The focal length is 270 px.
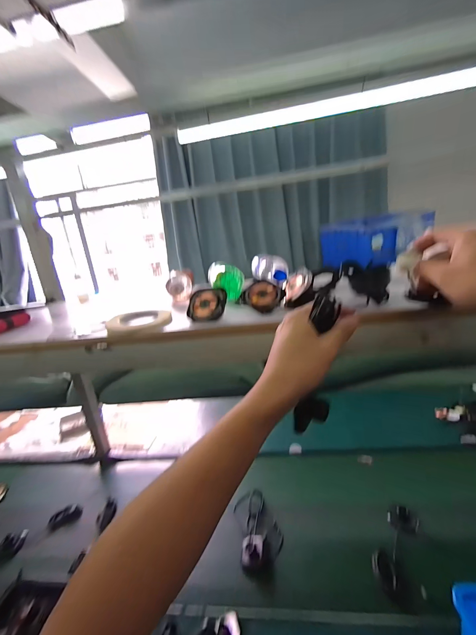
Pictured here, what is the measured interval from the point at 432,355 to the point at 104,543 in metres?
1.310

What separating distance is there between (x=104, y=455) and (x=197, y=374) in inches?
19.59

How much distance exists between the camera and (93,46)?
5.704 feet

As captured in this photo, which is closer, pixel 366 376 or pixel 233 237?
pixel 366 376

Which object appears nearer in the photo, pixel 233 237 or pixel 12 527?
pixel 12 527

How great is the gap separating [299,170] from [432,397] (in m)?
2.174

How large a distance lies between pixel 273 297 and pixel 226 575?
66.6cm

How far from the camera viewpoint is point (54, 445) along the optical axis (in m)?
1.104

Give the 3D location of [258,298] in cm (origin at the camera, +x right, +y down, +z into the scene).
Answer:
(3.2, -2.9, 40.7)

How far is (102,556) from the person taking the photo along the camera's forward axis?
0.194 m

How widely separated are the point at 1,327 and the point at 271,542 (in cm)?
72.8

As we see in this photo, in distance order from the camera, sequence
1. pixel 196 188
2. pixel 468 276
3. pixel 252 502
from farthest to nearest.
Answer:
pixel 196 188 > pixel 252 502 > pixel 468 276

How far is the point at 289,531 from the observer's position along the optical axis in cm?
65.7

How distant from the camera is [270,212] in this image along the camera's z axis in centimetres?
261.6

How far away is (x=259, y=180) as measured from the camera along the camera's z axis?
2.524 meters

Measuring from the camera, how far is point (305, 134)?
234.4 cm

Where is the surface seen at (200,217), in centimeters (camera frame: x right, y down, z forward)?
(-37.4, -99.2, 265.2)

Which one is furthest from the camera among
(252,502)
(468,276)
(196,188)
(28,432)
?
(196,188)

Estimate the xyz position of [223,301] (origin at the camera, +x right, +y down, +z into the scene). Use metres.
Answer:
(-0.021, -0.023, 0.390)

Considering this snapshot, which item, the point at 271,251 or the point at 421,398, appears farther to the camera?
the point at 271,251

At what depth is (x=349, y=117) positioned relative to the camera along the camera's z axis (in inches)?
88.46

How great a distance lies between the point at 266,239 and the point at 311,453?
7.186 feet

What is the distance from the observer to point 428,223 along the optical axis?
5.349ft
